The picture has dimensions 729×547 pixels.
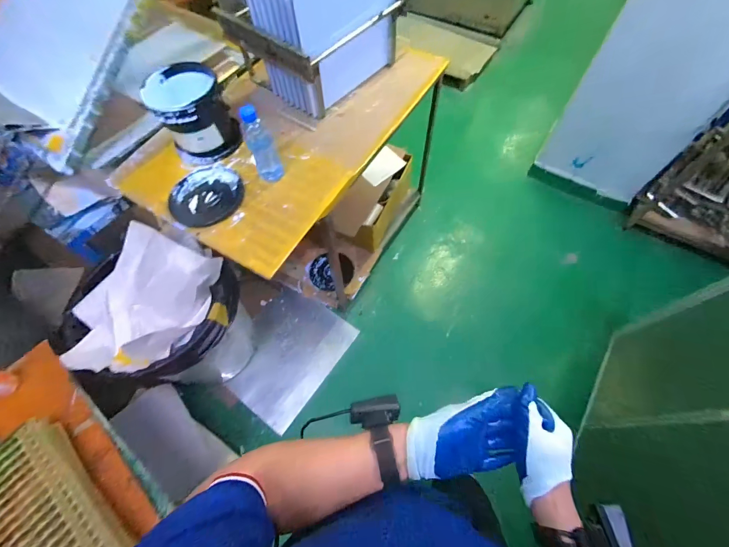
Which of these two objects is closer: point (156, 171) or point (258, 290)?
point (156, 171)

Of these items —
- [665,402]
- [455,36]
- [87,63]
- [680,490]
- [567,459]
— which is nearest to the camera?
[567,459]

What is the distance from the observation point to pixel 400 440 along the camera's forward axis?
16.24 inches

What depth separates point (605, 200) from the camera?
5.901 ft

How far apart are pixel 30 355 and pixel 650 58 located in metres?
2.476

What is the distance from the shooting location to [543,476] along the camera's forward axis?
414mm

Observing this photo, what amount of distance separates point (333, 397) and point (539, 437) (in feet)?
3.932

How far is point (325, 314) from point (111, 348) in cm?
80.5

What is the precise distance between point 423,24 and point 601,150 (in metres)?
1.438

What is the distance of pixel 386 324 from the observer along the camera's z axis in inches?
66.10

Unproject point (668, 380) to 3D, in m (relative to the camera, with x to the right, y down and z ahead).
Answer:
(1.058, 0.374, 1.131)

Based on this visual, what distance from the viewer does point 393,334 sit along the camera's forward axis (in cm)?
168.1

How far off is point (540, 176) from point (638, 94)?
22.22 inches

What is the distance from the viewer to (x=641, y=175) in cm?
164.1

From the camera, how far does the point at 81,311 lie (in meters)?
1.037

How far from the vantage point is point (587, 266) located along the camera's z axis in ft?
6.647

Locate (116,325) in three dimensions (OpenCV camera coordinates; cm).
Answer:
(-78.8, 16.5, 103.0)

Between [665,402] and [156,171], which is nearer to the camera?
[156,171]

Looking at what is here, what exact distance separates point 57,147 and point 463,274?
1.665 metres

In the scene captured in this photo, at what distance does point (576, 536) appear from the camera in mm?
383

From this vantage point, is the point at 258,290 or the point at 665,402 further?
the point at 258,290

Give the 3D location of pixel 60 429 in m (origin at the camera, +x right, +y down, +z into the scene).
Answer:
(-0.728, 0.374, 0.775)

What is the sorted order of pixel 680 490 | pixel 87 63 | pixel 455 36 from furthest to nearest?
pixel 455 36, pixel 87 63, pixel 680 490
